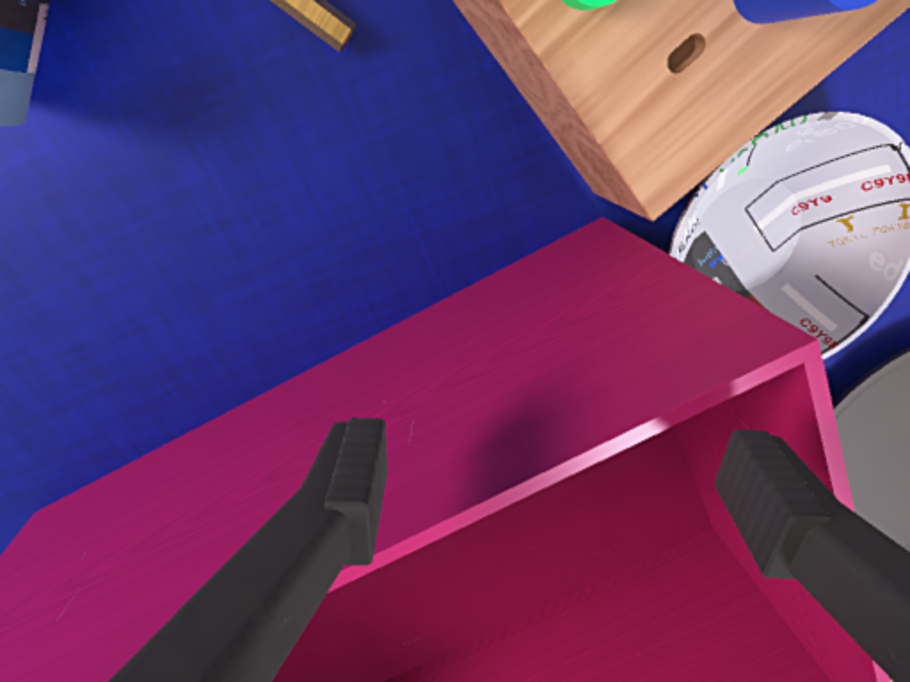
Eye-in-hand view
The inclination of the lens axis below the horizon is 64°.
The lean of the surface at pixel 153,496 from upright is 0°.
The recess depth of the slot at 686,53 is 0.2 inches.
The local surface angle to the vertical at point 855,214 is 41°.
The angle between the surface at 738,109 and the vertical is 90°.
